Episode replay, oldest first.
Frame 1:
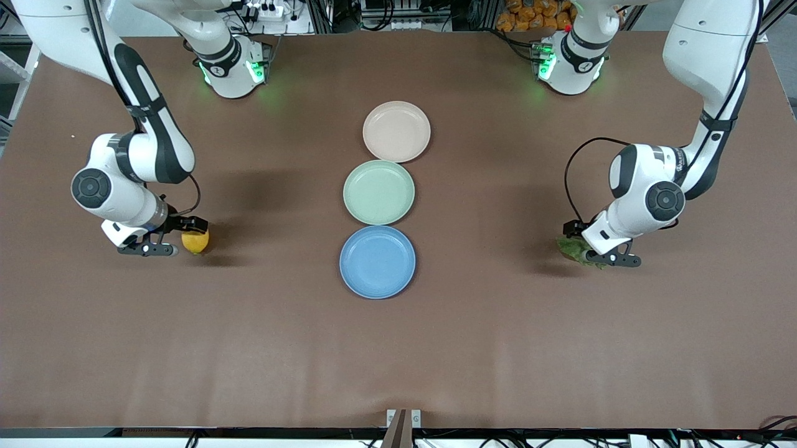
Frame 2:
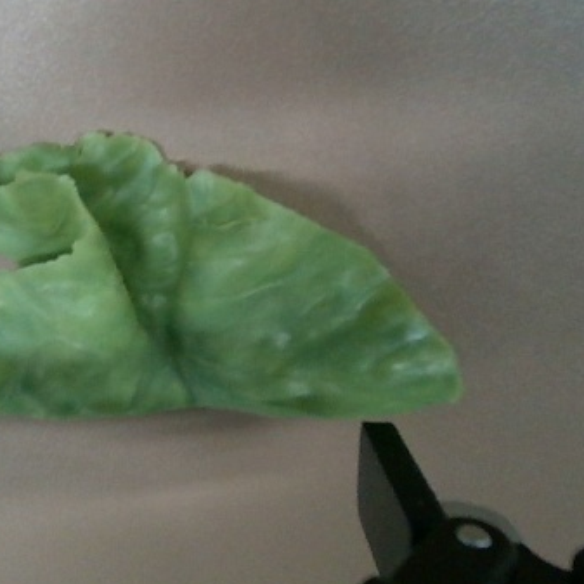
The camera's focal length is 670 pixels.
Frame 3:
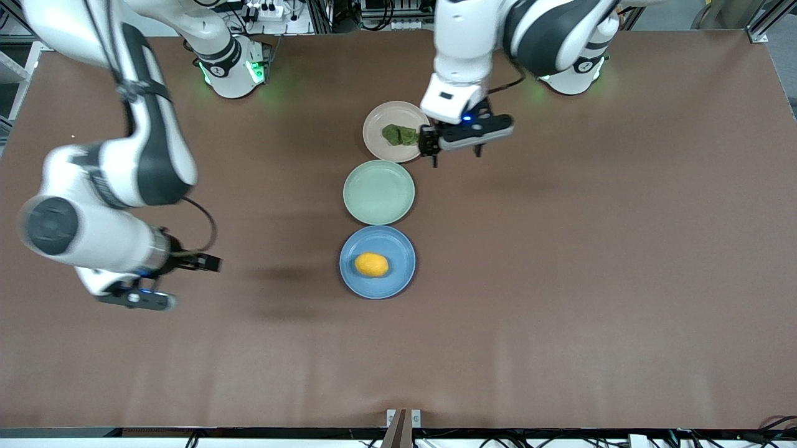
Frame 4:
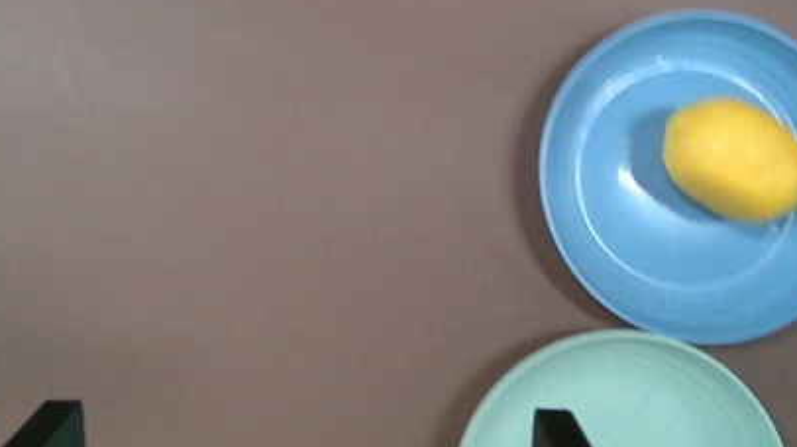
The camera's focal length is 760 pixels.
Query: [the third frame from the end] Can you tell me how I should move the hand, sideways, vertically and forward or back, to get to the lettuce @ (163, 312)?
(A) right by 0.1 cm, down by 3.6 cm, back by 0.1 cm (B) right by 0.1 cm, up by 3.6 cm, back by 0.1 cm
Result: (B) right by 0.1 cm, up by 3.6 cm, back by 0.1 cm
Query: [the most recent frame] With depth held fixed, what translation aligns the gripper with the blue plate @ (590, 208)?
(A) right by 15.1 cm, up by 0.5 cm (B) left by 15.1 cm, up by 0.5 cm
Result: (A) right by 15.1 cm, up by 0.5 cm
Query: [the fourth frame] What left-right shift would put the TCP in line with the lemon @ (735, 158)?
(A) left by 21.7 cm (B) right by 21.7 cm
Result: (B) right by 21.7 cm
